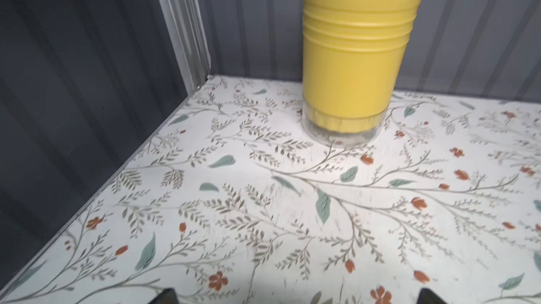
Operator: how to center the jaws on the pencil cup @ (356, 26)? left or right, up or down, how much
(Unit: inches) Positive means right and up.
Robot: (2.0, 3.7)
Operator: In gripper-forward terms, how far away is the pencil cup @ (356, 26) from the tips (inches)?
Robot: 6.6
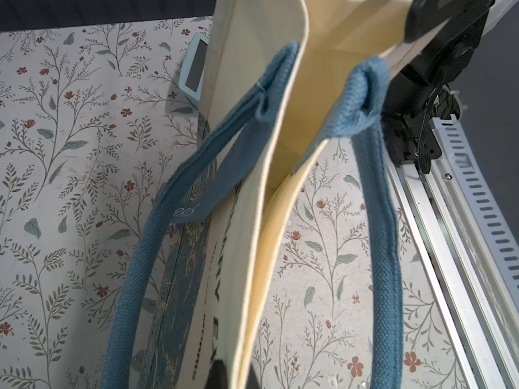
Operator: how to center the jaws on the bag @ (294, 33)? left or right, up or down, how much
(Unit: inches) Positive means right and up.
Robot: (0.9, 4.0)
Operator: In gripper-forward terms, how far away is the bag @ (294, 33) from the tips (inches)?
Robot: 2.2
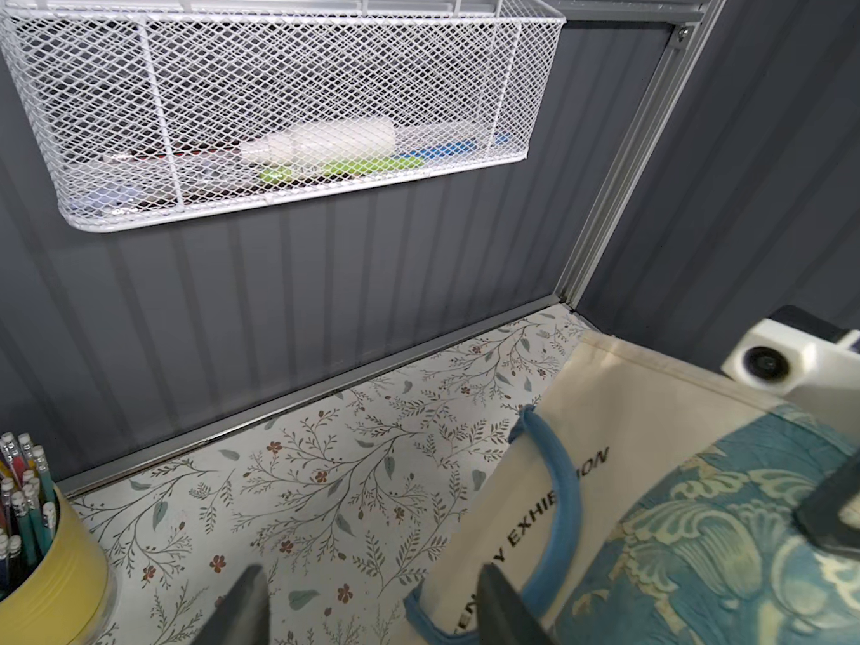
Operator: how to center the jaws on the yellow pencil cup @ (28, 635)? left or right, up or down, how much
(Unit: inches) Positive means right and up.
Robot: (-10.1, -9.4)
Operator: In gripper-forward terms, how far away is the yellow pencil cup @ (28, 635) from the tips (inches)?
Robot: 5.1
